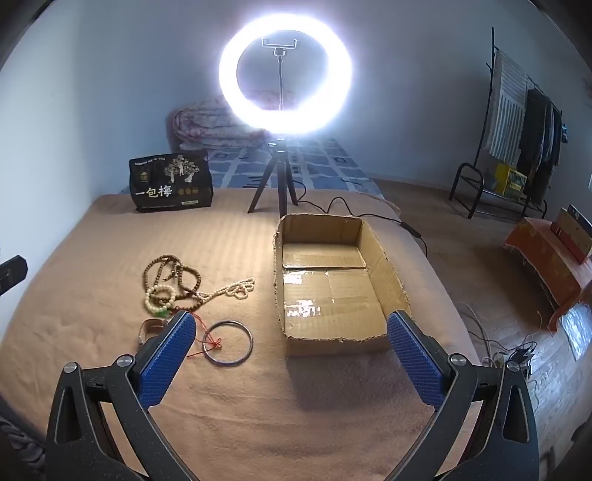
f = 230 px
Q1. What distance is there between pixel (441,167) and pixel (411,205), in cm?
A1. It comes to 70.7 cm.

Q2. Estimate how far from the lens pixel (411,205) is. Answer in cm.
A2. Around 143.6 cm.

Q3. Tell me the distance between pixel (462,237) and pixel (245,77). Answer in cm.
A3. ~145.0 cm

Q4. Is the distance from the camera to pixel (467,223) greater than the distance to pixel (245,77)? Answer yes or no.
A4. Yes.

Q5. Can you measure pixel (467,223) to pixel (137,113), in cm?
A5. Looks like 211.1 cm.

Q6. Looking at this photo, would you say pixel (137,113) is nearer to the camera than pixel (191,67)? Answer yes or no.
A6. Yes.

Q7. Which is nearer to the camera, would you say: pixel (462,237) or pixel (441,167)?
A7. That's pixel (462,237).

